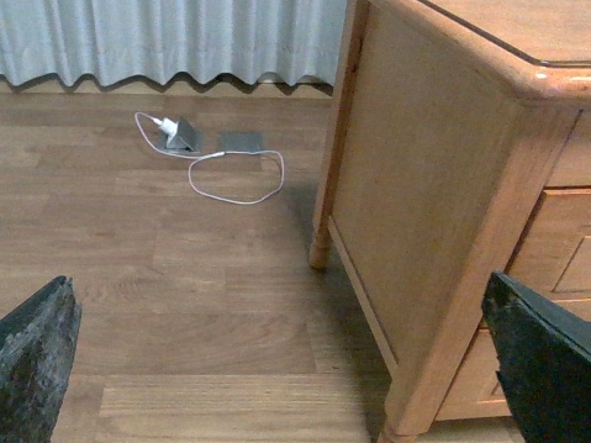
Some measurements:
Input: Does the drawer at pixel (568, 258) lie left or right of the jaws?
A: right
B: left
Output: A
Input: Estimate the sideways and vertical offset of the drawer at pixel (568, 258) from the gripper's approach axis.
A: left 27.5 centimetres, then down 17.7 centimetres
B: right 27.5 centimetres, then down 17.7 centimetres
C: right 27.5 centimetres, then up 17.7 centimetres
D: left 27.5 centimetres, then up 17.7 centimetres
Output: B
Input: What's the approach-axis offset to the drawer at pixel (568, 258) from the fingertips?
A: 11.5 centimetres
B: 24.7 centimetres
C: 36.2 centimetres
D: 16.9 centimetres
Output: B
